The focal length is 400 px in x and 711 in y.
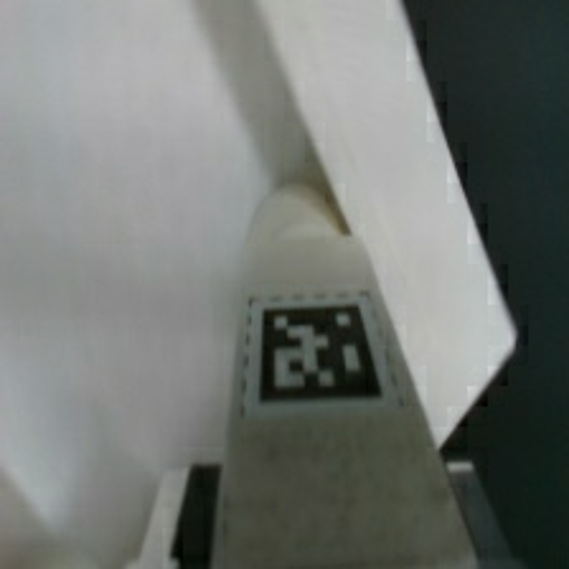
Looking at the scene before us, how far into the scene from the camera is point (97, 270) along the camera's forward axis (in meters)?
0.130

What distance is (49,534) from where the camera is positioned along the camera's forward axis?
14.7 cm

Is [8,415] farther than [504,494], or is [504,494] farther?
[504,494]

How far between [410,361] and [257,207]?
0.054 meters

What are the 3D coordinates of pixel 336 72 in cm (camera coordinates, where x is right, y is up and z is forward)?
(1.2, 2.9, 9.9)

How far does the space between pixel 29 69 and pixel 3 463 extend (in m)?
0.079

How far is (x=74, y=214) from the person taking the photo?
0.125 meters

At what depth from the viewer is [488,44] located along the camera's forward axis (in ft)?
0.419

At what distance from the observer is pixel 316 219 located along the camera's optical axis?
111 millimetres

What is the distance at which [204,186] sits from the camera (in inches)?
5.00

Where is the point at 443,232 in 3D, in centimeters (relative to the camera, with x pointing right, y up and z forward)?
(4.2, 0.7, 11.0)

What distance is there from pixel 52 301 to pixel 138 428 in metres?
0.037

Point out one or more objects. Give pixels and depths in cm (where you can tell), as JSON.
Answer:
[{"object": "tagged leg", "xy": [316, 382]}, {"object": "white tabletop", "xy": [128, 229], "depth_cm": 12.8}]

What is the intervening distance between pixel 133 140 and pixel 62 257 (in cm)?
3.2

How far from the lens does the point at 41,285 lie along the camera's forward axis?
0.129 meters

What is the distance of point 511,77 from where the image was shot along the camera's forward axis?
130mm

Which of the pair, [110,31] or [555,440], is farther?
[555,440]

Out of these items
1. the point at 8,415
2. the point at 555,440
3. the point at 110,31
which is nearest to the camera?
the point at 110,31
